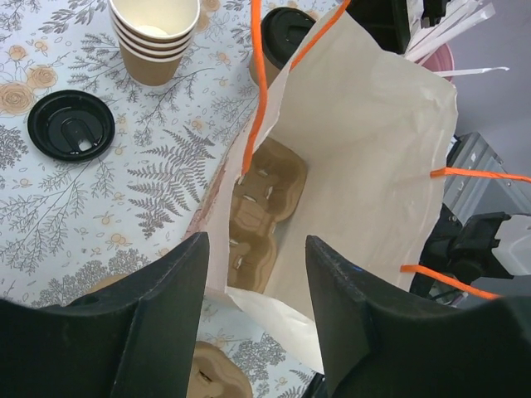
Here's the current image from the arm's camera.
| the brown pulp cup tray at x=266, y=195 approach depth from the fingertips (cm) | 22.0 |
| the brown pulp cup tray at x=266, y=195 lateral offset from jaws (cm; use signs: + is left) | -1.1 |
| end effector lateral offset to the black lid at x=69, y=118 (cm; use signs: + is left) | 22.9 |
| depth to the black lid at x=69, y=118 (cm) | 38.8 |
